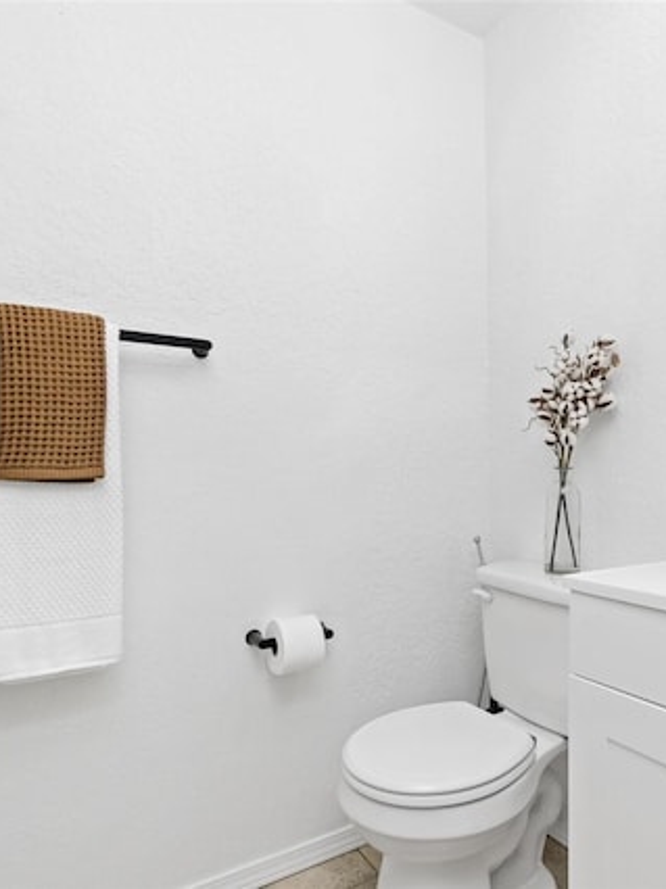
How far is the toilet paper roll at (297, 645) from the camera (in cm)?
154.0
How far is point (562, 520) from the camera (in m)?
1.638
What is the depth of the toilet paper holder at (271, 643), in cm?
154.3
